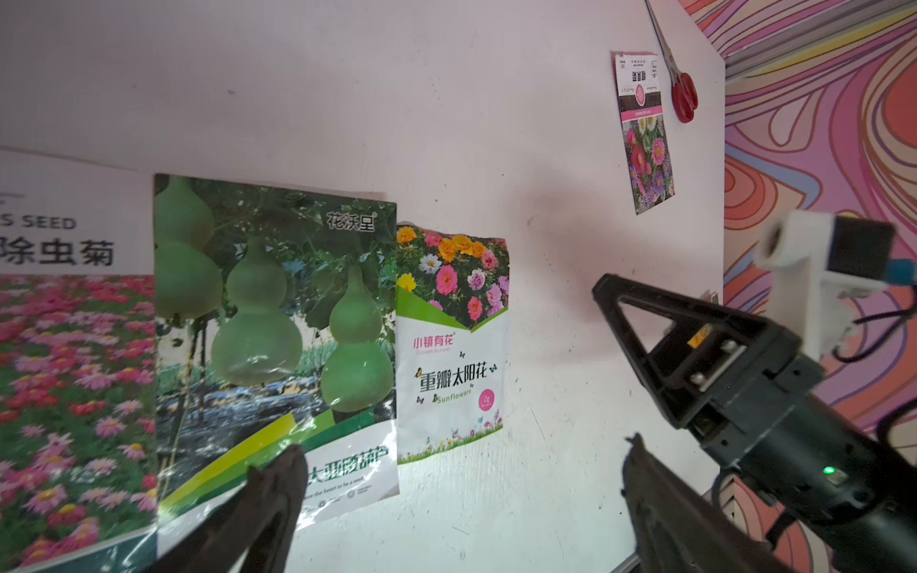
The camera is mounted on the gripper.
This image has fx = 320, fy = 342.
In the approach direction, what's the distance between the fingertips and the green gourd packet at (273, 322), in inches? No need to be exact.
About 3 in.
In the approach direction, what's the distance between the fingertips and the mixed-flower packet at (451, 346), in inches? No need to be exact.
About 5 in.
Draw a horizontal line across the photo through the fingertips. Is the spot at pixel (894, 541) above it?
No.
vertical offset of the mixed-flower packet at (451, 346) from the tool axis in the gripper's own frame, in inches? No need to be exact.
Down: 2 in.
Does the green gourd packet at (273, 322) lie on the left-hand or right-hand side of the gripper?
Left.
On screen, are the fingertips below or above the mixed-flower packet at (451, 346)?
Below.
